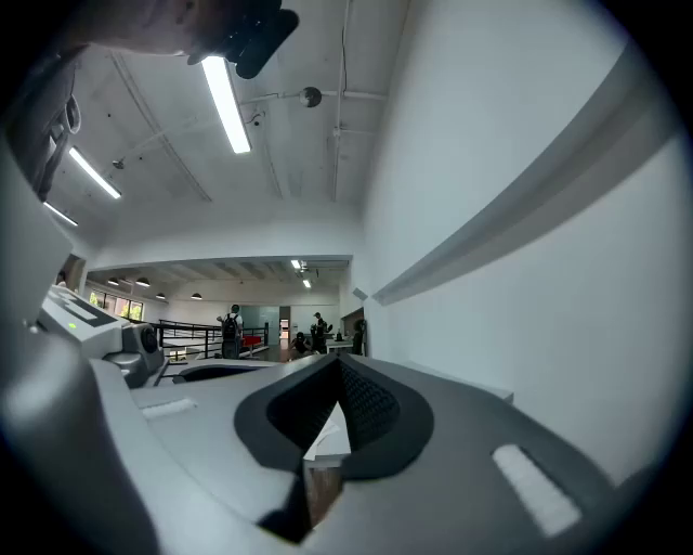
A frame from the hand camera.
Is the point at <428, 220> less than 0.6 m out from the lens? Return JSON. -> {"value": false}
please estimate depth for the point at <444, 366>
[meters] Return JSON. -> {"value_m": 0.90}
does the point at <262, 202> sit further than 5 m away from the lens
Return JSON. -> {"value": false}
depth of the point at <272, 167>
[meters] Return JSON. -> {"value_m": 2.01}
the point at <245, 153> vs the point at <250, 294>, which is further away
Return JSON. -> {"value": "point at <250, 294>"}
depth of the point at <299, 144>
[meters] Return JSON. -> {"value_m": 1.76}
